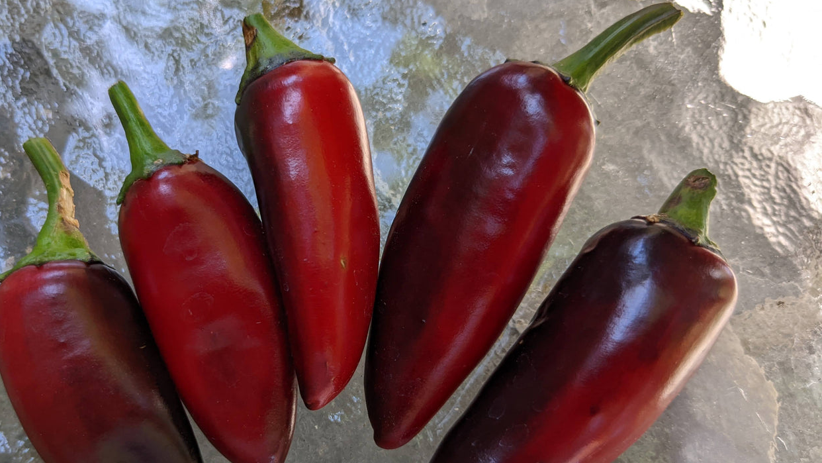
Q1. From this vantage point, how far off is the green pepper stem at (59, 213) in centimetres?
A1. 13.6

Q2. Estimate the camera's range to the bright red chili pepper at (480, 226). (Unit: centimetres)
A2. 12.6

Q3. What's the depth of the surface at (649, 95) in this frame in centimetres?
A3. 16.3

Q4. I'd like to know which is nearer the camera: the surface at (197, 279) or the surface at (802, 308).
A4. surface at (197, 279)

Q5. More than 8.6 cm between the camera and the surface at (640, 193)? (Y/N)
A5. Y

